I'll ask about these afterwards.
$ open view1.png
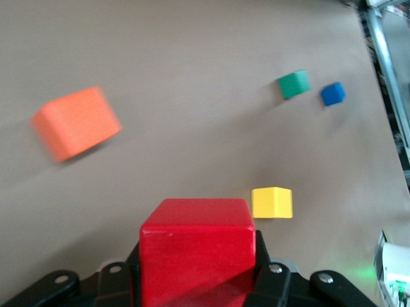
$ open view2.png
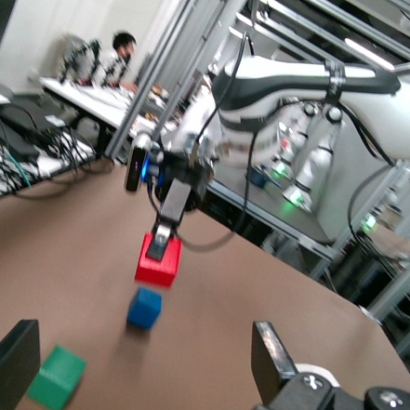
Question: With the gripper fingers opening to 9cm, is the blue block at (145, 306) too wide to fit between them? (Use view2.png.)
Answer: nope

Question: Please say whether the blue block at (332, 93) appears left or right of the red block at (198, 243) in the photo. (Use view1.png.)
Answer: right

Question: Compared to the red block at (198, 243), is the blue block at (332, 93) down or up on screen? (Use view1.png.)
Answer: up

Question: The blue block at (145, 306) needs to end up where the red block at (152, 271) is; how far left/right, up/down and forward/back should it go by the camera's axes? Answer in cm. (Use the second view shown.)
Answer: 2 to the right / 9 up / 11 back

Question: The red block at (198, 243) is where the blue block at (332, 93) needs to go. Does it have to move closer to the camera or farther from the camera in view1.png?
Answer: closer

